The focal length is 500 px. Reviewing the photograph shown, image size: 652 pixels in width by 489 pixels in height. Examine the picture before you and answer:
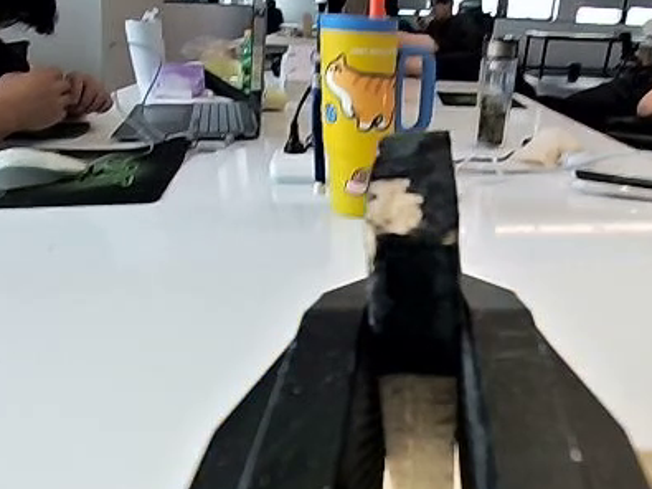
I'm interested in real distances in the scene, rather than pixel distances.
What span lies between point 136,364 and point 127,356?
0.012 metres

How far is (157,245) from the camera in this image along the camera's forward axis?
52.3 cm

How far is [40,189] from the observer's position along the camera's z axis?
68.8 cm

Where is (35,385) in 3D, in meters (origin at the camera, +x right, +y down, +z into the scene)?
(-0.170, 0.085, 0.333)

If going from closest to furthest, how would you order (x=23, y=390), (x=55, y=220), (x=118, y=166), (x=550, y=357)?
(x=550, y=357) < (x=23, y=390) < (x=55, y=220) < (x=118, y=166)

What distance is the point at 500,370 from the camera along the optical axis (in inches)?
2.46

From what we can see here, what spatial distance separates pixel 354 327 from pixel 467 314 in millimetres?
18

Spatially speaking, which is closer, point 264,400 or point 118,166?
point 264,400

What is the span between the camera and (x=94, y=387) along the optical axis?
0.328m

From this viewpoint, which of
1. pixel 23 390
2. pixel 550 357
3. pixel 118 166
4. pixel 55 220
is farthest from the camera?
pixel 118 166

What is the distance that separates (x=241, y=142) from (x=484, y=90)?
1.459 feet

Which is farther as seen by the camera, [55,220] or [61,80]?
[61,80]

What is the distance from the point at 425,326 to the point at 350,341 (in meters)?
0.011

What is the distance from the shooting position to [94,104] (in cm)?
99.4

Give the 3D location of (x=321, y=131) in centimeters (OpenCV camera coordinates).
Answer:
(-0.4, -13.5, 61.0)

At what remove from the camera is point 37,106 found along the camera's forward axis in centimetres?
87.0

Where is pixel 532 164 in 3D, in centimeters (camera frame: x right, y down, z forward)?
(33.7, -13.2, 77.9)

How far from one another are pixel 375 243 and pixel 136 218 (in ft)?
1.833

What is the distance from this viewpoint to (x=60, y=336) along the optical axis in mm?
381

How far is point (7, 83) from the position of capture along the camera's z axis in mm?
869

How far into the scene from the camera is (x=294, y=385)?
66mm

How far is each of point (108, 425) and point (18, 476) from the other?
0.141ft
